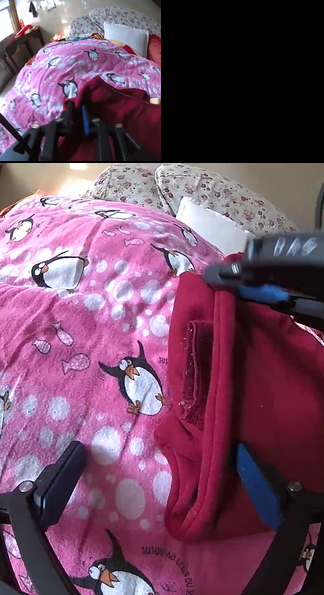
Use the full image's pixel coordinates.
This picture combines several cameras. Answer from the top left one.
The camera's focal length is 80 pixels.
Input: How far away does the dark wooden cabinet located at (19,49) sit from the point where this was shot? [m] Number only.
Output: 1.556
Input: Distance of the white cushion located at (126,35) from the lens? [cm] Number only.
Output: 42.0
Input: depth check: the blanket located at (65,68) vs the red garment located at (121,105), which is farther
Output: blanket
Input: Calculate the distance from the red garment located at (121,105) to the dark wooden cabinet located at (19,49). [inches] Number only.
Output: 98.9
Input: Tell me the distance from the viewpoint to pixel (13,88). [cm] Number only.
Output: 29.0
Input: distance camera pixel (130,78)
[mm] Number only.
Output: 176
